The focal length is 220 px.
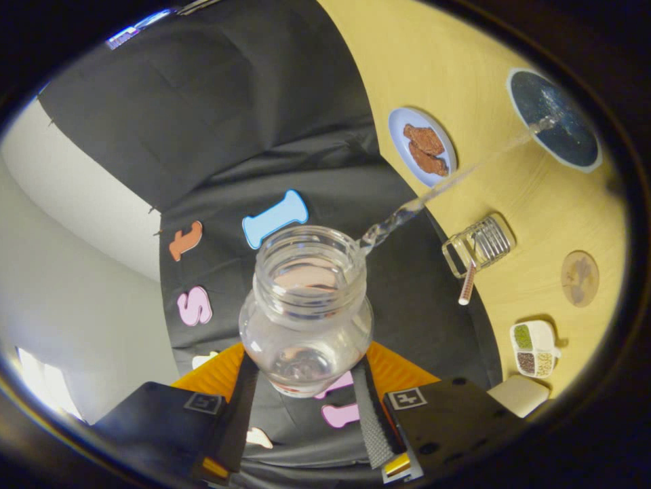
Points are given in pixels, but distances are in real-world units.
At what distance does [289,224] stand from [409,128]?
1.994 feet

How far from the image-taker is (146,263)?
5.626 feet

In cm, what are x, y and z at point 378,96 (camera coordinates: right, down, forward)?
(14.4, -42.7, 43.0)

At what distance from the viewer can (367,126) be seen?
83.9cm

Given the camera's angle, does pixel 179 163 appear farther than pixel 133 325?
No

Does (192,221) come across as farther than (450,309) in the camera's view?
Yes

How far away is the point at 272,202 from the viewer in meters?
0.936

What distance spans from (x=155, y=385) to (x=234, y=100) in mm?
1038

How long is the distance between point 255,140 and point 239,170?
0.200 metres

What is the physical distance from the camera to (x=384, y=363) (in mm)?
101

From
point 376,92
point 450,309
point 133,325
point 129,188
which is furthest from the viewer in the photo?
point 133,325

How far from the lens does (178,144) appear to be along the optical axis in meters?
0.819

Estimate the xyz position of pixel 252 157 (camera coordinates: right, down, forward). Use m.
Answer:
(-0.355, -0.507, 0.996)

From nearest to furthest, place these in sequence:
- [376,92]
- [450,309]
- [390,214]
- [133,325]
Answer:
[376,92] < [450,309] < [390,214] < [133,325]

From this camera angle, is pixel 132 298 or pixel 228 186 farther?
pixel 132 298

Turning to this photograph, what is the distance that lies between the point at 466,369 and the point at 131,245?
2.462 metres

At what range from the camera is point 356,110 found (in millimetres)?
804

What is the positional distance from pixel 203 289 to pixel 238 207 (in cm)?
48.0

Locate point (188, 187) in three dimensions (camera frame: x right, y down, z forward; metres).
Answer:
(-0.796, -0.401, 1.097)

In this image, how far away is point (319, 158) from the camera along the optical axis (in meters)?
0.913

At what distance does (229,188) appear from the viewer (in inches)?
40.36

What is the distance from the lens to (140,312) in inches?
57.46

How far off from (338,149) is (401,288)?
69.3cm
